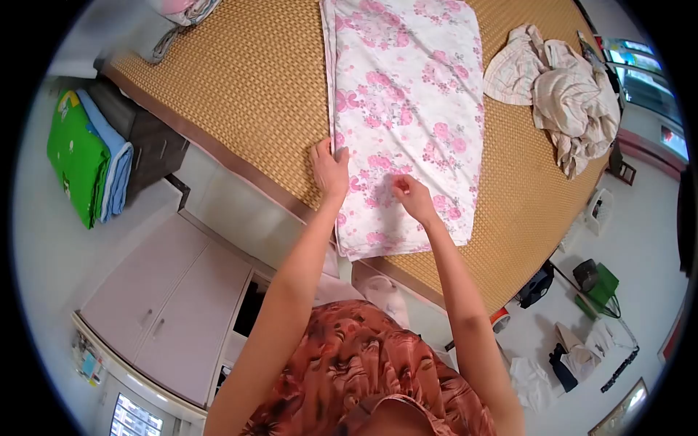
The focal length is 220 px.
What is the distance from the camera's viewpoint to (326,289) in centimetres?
54.3

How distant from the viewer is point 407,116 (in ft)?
1.531

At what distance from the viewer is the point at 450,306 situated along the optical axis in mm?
357

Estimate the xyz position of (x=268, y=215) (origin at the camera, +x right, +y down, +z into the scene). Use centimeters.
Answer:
(-44.2, -2.4, 108.3)

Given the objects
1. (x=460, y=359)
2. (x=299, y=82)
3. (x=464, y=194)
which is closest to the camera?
(x=460, y=359)

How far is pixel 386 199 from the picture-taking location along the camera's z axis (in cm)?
56.4

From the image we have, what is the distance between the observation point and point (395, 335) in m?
0.314

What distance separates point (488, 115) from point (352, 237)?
0.521m

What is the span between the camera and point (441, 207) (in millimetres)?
581

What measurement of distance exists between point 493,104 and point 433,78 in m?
0.218

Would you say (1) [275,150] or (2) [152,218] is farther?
(2) [152,218]

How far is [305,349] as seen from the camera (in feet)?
0.810

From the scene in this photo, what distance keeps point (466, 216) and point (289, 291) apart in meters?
0.522

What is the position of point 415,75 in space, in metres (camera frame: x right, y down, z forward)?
(0.139, -0.335, 0.423)

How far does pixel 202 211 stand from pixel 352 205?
1.005 m

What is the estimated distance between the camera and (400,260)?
0.681m

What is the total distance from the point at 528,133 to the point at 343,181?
2.052ft

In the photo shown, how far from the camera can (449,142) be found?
0.506 metres

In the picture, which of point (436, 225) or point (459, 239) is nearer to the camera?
point (436, 225)

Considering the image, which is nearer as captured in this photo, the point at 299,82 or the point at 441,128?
the point at 299,82

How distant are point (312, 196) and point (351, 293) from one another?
10.45 inches

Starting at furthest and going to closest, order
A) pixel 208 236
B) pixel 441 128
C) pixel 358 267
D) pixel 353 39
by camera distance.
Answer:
pixel 208 236, pixel 358 267, pixel 441 128, pixel 353 39

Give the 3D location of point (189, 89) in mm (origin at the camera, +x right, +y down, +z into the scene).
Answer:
(-433, -343, 384)
